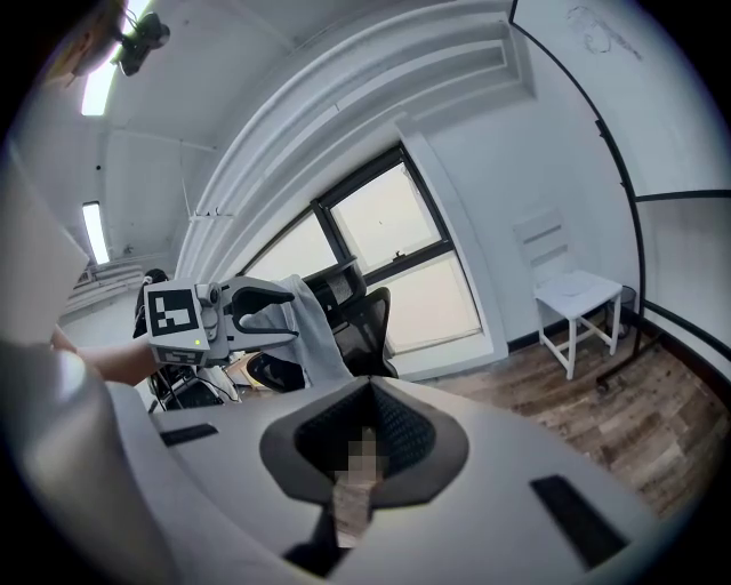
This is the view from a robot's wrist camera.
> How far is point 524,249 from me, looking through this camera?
80.0cm
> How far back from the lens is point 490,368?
100.1cm
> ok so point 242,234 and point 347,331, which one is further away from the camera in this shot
point 242,234
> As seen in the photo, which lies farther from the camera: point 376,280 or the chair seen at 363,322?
point 376,280
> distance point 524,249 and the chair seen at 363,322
103.7cm
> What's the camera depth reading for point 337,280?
43.1cm
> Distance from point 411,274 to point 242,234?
177.1cm
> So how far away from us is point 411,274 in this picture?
140.8cm
